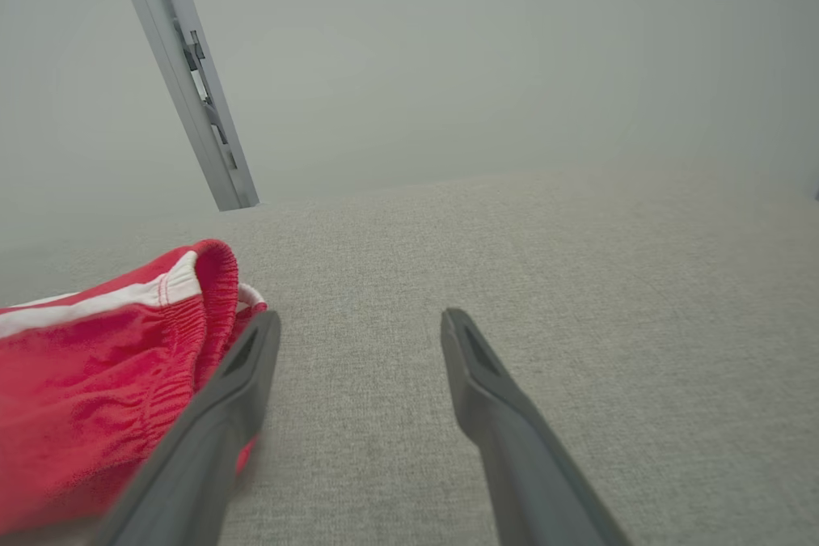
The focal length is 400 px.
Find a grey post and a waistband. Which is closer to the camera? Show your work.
Grey post: at (193, 85), depth: about 57.4 cm
Waistband: at (209, 312), depth: about 18.1 cm
Comparison: 18.1 < 57.4
Closer to the camera: waistband
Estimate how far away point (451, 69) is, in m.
0.54
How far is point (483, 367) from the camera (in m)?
0.08
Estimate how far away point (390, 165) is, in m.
0.63
